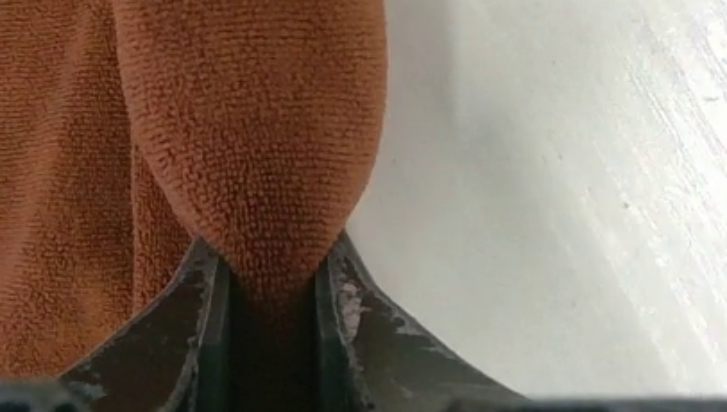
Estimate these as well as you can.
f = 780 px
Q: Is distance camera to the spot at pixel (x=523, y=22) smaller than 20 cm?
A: yes
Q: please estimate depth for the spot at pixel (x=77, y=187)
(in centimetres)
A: 16.5 cm or so.
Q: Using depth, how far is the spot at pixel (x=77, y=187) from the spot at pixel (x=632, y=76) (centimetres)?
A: 11.5 cm or so.
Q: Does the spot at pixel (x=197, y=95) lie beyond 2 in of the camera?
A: yes
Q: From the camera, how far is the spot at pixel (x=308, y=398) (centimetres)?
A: The camera is 11.4 cm from the spot at pixel (x=308, y=398).
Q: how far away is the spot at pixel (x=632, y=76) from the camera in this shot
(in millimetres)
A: I'd say 145 mm.
